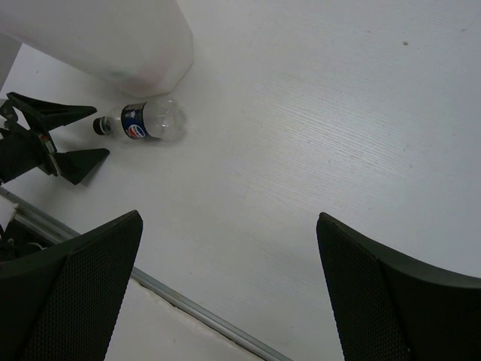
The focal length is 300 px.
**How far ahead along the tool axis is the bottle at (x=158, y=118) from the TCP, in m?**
0.301 metres ahead.

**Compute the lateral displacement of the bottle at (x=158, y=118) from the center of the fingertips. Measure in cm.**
Best guess: 12.9 centimetres to the left.

